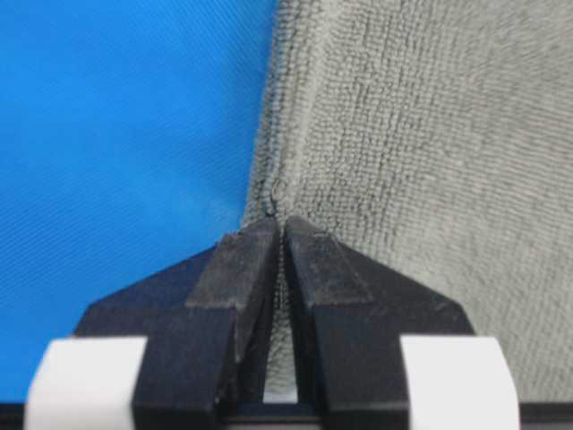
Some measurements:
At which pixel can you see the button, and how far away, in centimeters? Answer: This image doesn't seem to have a button in it.
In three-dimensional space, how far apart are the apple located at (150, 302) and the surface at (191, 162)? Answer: No apple in view, so I can't say.
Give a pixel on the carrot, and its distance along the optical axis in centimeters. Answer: I can't see the carrot here.
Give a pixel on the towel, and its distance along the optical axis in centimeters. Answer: (403, 134), 16.8 centimetres
